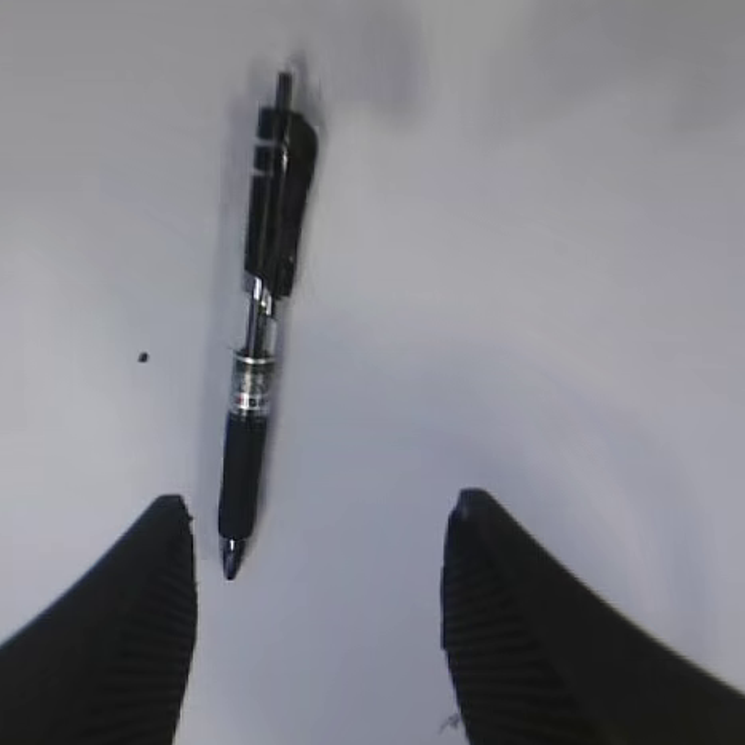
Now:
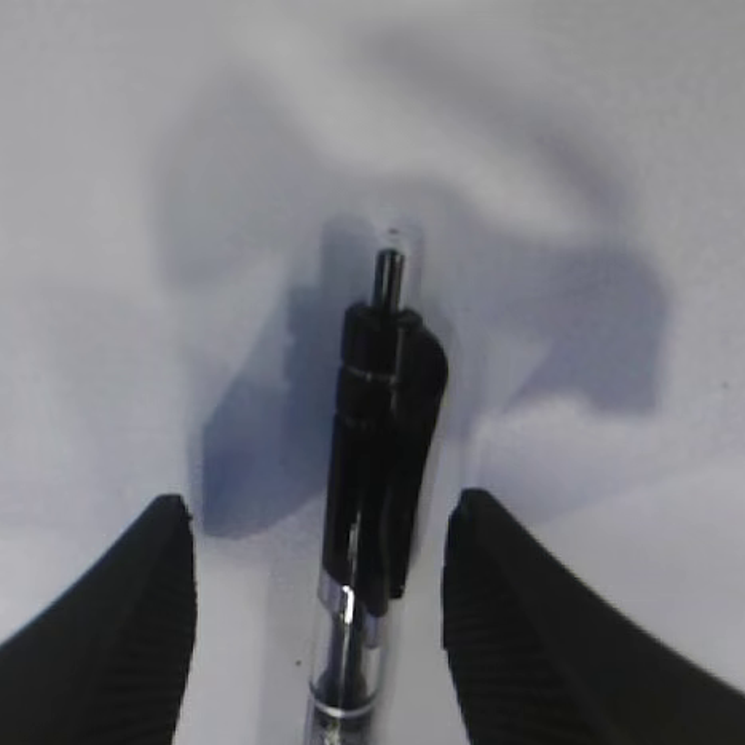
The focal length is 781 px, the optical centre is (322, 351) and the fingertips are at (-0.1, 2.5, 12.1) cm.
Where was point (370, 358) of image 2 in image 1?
[273, 132]
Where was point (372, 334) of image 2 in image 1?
[274, 119]
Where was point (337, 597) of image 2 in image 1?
[250, 284]
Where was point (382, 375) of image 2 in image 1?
[278, 143]
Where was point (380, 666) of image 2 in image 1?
[278, 337]
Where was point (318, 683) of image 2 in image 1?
[238, 346]
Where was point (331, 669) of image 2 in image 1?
[247, 339]
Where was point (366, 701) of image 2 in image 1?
[268, 357]
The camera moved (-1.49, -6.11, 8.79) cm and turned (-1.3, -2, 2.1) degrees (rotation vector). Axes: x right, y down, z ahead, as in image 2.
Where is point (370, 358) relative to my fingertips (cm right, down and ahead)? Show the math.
In image 1: (273, 132)
Lens distortion: small
With the camera's turn undone = (273, 132) rotated by (1.3, 2, -2.1) degrees = (292, 115)
Parallax in y = 115 − 358 = -243 px
Pixels from centre = 115 − 351 = -236 px
Depth = (focal length × move down − pixels from centre × move ahead) / parallax = (781 × (-6.11) − (-236) × 8.79) / (-243) = (-4771.91 − (-2074.44)) / (-243) = -2697.47 / (-243) = 11.1 cm
Right of the camera = (x − centre x) × depth / focal length = (370 − 322) × 11.1 / 781 = 0.7 cm
Down from the camera = (y − centre y) × depth / focal length = (358 − 351) × 11.1 / 781 = 0.1 cm
Offset = (right, down, depth) − fingertips = (0.7, 0.1, 11.1) − (-0.1, 2.5, 12.1) = (0.8, -2.4, -1.0) cm
Between the fingers? no
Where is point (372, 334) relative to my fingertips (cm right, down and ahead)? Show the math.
In image 1: (274, 119)
Lens distortion: small
With the camera's turn undone = (274, 119) rotated by (1.3, 2, -2.1) degrees = (292, 101)
Parallax in y = 101 − 334 = -233 px
Pixels from centre = 101 − 351 = -250 px
Depth = (focal length × move down − pixels from centre × move ahead) / parallax = (781 × (-6.11) − (-250) × 8.79) / (-233) = (-4771.91 − (-2197.5)) / (-233) = -2574.41 / (-233) = 11.0 cm
Right of the camera = (x − centre x) × depth / focal length = (372 − 322) × 11.0 / 781 = 0.7 cm
Down from the camera = (y − centre y) × depth / focal length = (334 − 351) × 11.0 / 781 = -0.2 cm
Offset = (right, down, depth) − fingertips = (0.7, -0.2, 11.0) − (-0.1, 2.5, 12.1) = (0.8, -2.7, -1.1) cm
Between the fingers? no
